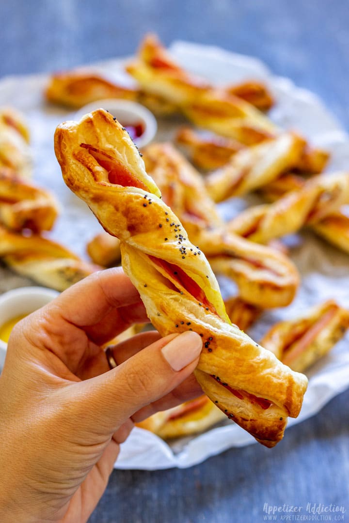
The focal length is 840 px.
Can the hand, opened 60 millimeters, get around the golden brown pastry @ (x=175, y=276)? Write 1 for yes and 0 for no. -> 1
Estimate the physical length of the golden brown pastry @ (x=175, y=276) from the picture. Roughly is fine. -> Approx. 16 centimeters
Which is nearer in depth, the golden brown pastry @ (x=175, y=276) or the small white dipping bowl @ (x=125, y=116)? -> The golden brown pastry
